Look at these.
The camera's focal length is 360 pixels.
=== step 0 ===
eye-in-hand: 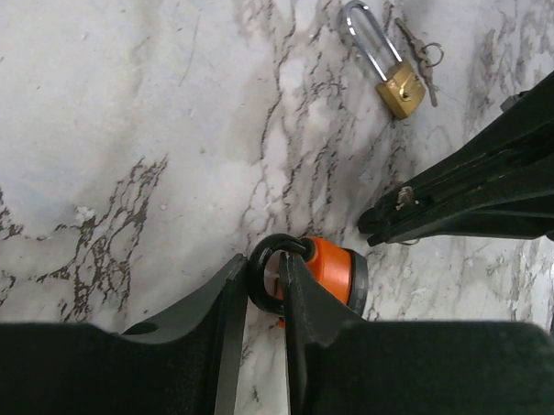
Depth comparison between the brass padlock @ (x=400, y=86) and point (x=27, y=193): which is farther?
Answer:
the brass padlock @ (x=400, y=86)
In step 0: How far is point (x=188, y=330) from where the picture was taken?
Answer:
about 2.8 inches
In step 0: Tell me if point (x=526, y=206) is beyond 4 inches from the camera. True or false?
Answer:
true
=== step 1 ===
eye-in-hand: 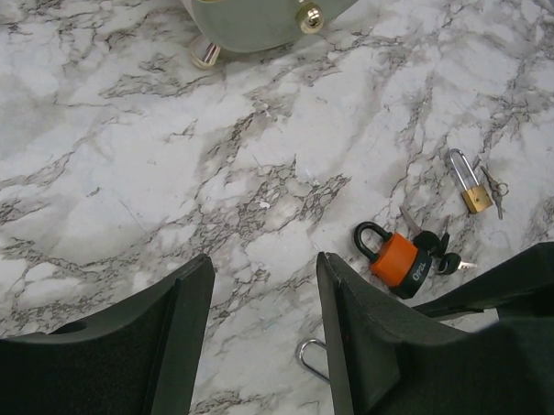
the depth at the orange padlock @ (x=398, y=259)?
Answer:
about 12.0 inches
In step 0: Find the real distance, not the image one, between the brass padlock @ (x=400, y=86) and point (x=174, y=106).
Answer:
about 5.4 inches
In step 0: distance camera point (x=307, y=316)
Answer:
about 3.2 inches
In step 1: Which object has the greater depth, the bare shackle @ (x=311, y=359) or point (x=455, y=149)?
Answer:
point (x=455, y=149)
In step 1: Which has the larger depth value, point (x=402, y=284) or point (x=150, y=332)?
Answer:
point (x=402, y=284)
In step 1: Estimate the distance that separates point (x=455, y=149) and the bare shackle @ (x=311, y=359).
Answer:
about 10.8 inches
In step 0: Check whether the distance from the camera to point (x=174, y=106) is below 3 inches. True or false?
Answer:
false
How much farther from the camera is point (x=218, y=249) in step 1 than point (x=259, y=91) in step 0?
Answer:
3.9 inches
